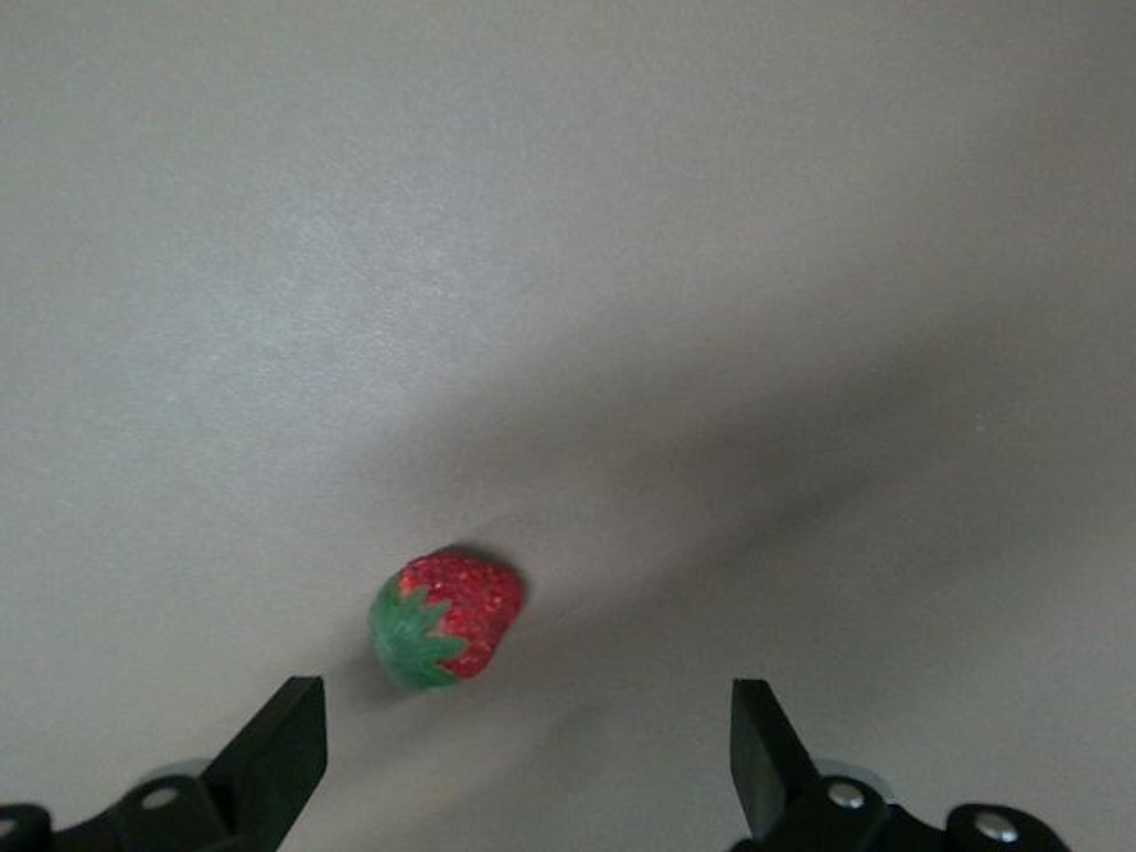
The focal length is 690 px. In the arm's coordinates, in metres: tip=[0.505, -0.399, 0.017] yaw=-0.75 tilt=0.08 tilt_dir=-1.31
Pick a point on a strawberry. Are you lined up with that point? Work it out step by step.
Strawberry: pixel (448, 616)
Going straight down, the gripper lands at: (530, 650)
Error right in the picture: about -0.021 m
Error up in the picture: about 0.016 m
Picture right, in the arm's axes = (cos(yaw), sin(yaw)) = (cos(-0.75), sin(-0.75)) = (0.732, -0.682)
Picture up, in the arm's axes = (-sin(yaw), cos(yaw)) = (0.682, 0.732)
Move = error right * picture right + error up * picture up = -0.021 * (0.732, -0.682) + 0.016 * (0.682, 0.732) = (-0.004, 0.026) m
Goal = tip + move = (0.505, -0.399) + (-0.004, 0.026) = (0.501, -0.373) m
Length of the move = sqrt((-0.004)^2 + 0.026^2) = 0.026 m
Lined up (within 0.02 m)? 0.026 >= 0.02, so no
